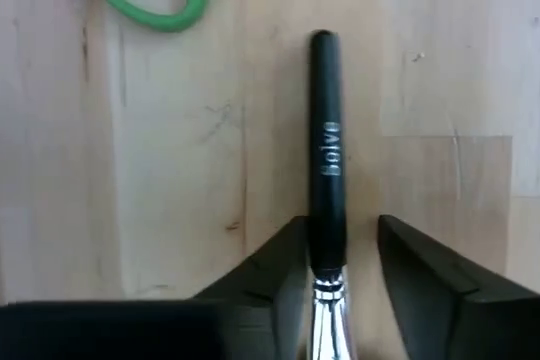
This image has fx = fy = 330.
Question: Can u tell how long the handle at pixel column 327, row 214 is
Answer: about 7.4cm

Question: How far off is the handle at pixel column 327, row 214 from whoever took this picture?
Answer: about 9.5cm

